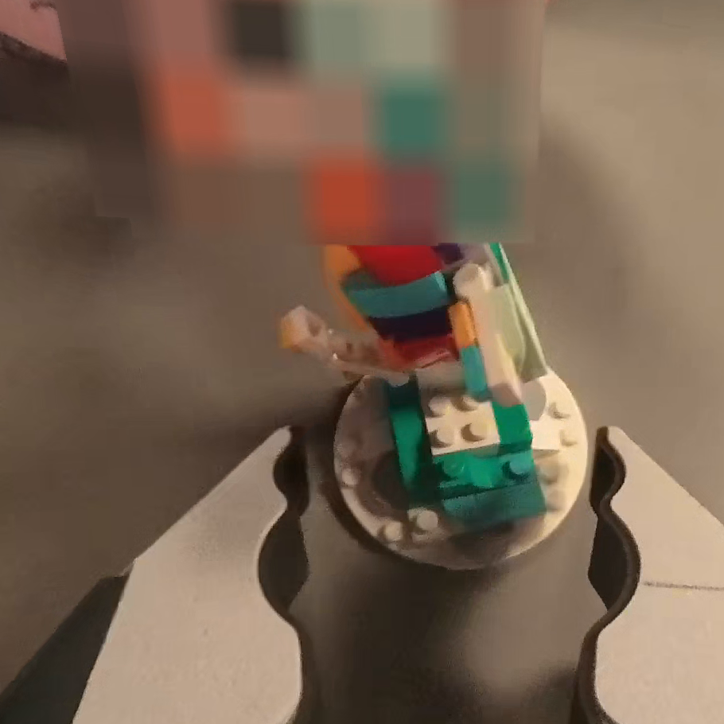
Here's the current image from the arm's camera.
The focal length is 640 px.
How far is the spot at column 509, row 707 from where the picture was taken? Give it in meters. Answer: 0.127 m
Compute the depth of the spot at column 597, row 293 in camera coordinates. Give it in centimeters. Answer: 18.3 cm
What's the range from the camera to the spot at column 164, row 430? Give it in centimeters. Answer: 17.7 cm
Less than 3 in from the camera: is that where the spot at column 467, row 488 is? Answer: no
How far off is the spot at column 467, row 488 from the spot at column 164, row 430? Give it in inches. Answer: 3.3 in
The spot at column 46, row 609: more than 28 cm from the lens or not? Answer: no
